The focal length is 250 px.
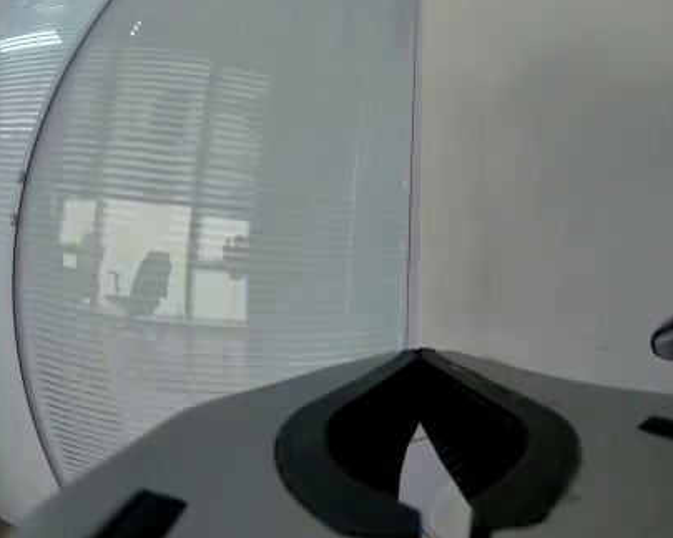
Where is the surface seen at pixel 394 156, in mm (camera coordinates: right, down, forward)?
(149, -308, 628)

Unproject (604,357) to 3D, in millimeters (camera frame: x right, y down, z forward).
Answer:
(564, 233, 346)

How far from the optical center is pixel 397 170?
0.63 m

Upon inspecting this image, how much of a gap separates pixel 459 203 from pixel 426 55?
1.800ft

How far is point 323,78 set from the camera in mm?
577

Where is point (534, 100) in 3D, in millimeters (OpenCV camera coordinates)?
(555, -496, 473)

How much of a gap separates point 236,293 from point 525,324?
740 mm

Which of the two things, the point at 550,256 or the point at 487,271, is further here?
the point at 487,271

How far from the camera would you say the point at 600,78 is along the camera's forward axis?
269mm

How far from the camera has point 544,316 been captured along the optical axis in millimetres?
506

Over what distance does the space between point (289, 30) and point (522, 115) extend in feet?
2.46

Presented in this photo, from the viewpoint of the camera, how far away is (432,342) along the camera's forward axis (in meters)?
0.66

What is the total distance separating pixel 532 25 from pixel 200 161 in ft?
3.53

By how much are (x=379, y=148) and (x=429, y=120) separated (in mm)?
210

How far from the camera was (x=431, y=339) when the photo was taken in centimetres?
65.4

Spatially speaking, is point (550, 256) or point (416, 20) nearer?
point (550, 256)

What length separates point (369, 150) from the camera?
614mm

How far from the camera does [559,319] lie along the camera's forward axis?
464 mm

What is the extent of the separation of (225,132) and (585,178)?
874mm

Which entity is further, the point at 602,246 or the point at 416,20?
the point at 416,20

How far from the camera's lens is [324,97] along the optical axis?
58.2 centimetres
